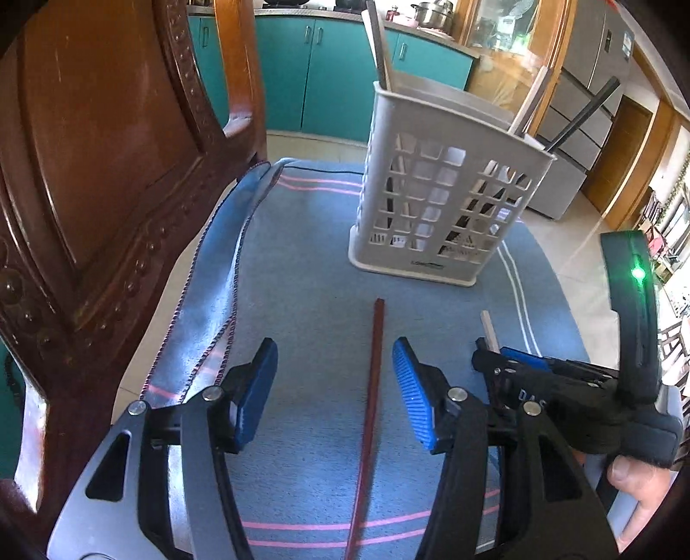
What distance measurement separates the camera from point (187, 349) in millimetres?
170

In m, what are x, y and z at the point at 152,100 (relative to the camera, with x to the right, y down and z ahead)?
(-0.103, -0.101, 0.097)

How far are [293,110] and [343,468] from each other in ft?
5.12

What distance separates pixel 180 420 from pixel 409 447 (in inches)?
5.92

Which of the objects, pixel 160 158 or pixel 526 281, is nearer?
pixel 160 158

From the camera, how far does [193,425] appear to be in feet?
0.19

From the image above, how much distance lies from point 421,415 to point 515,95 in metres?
1.24

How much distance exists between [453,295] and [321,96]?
1.39 m

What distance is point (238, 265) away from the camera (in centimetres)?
21.9

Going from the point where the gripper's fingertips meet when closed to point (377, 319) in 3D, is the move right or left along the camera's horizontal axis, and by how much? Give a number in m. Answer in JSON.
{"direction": "right", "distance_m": 0.035}

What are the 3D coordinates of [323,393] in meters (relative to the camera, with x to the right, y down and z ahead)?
(-0.008, 0.079, 0.171)

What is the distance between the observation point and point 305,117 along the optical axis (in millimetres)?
1294

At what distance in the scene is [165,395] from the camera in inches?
5.73

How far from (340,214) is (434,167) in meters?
0.14

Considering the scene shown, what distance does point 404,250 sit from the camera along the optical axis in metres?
0.23

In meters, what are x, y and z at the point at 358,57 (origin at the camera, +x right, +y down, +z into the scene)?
(0.121, -1.129, 1.003)

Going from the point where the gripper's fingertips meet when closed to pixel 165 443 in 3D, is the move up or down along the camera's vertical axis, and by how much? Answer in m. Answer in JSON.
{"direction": "down", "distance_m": 0.018}

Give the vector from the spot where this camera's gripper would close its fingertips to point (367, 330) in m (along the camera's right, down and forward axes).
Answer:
(0.027, 0.007, 0.078)

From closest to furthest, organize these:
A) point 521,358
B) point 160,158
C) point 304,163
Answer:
point 160,158 → point 521,358 → point 304,163

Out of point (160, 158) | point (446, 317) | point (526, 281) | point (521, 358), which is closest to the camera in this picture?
point (160, 158)

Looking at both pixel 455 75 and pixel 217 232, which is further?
pixel 455 75

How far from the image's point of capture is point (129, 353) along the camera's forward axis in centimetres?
10.5

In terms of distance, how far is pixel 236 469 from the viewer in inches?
4.99

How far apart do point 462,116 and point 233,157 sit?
187 mm

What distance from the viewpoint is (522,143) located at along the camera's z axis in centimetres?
13.1

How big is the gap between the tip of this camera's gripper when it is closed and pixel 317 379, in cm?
6.0
